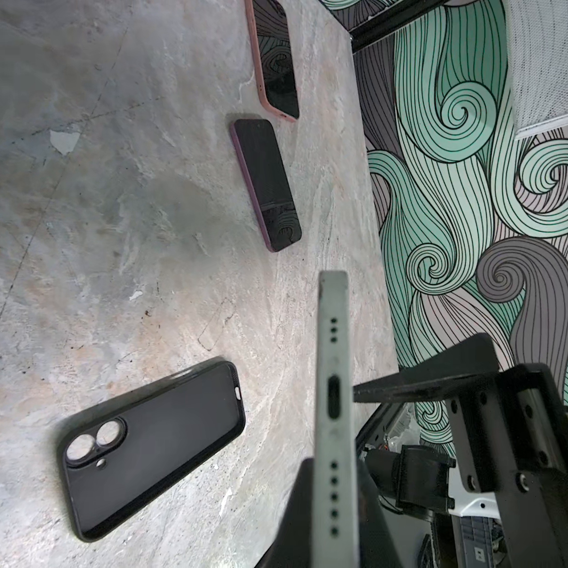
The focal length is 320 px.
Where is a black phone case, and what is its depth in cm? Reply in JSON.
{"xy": [154, 448], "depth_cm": 26.0}
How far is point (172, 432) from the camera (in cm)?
27.3
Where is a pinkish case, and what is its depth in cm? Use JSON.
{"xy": [275, 59], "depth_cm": 42.7}
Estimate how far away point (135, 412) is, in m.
0.250
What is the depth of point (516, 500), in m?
0.156
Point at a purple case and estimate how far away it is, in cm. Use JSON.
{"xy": [268, 185], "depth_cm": 39.5}
